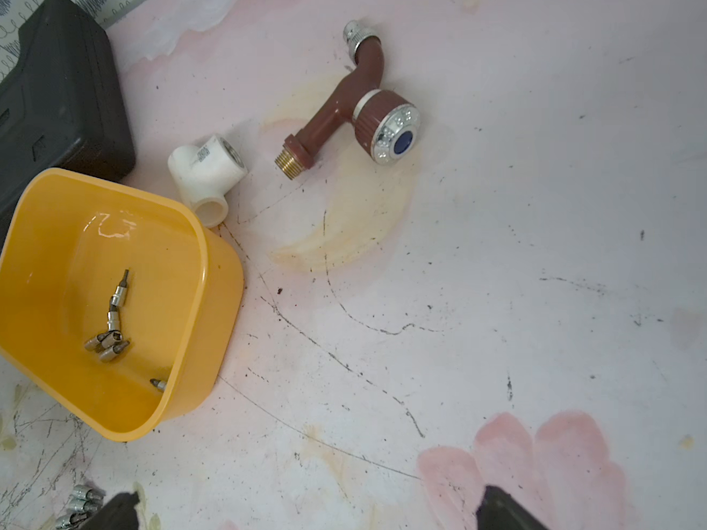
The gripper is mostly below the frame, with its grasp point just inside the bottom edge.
In gripper-forward terms, how far away is the storage box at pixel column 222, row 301 from the tips? A rough figure will do.
17 centimetres
In gripper-forward terms, how far away is the brown tap from the tips? A rough figure will do.
21 centimetres
In gripper-forward terms, how far away is the white pipe fitting from the tips? A rough figure will do.
24 centimetres
What move in the plane perpendicular to the gripper's axis makes the tool tip face the brown tap head-on? A rough figure will do.
Right by 3 centimetres and up by 9 centimetres
Using the camera on my hand, how far up or down is the white pipe fitting from where I point? A rough figure will do.
Up by 4 centimetres
State the lateral offset of the storage box with respect to the gripper tips. A rough figure will do.
Left by 6 centimetres
